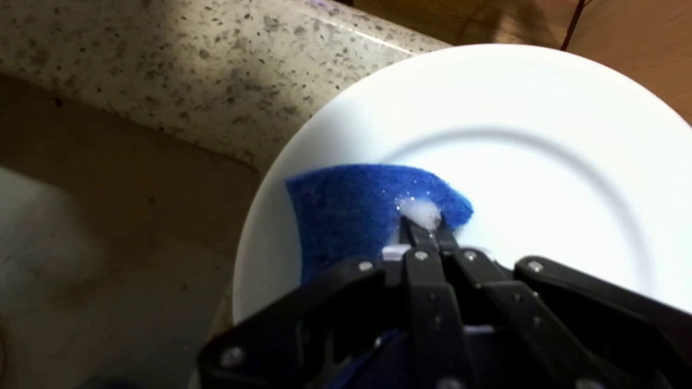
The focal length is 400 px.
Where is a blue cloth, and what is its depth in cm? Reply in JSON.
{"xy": [346, 210], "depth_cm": 16.9}
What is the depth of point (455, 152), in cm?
17.7
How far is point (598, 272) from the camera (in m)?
0.178
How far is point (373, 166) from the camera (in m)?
0.167
